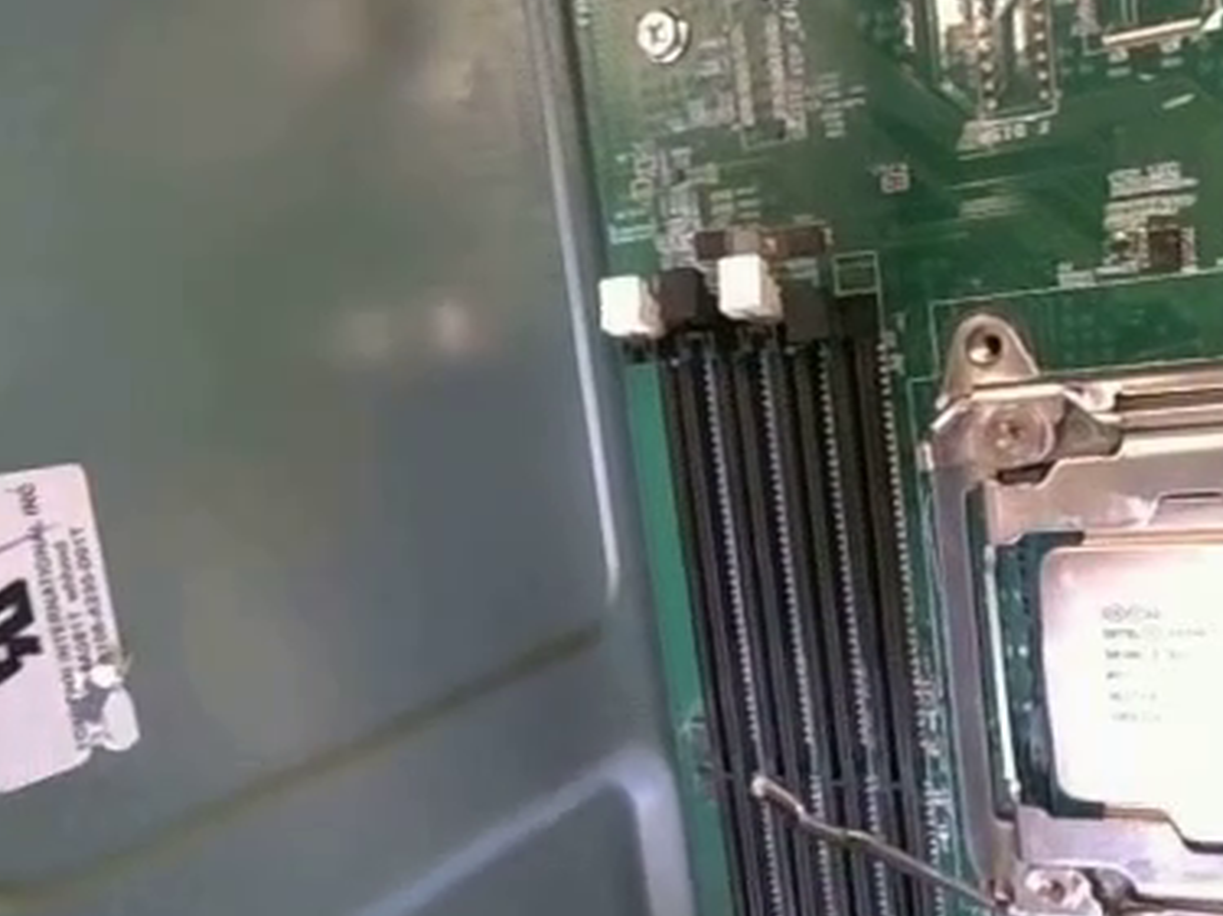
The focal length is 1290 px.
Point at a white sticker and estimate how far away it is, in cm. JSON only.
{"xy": [14, 536], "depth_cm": 12.6}
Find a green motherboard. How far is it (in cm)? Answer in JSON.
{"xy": [1123, 76], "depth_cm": 17.1}
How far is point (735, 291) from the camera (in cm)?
18.3
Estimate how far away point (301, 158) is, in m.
0.161
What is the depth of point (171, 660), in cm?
14.2
